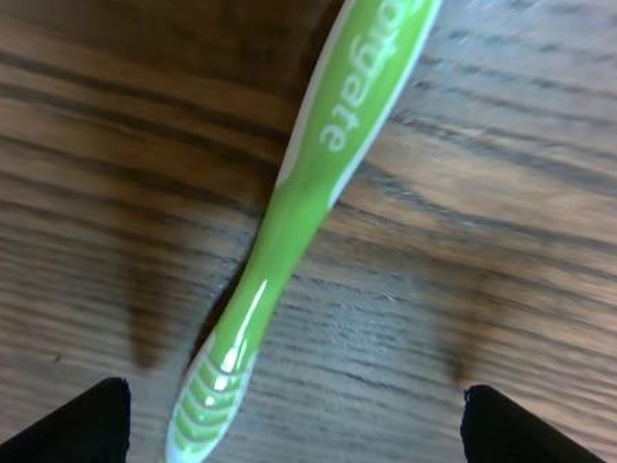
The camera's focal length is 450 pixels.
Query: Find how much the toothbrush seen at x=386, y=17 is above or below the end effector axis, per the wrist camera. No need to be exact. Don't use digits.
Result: up: seven centimetres
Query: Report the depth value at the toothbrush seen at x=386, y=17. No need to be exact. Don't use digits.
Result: six centimetres
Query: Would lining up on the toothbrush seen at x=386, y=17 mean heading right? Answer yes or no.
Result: yes
